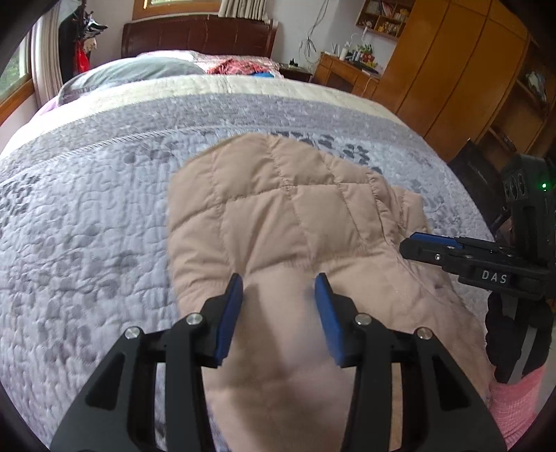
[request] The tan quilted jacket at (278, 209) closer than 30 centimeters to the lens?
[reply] yes
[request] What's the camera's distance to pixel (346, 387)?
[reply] approximately 8.9 centimeters
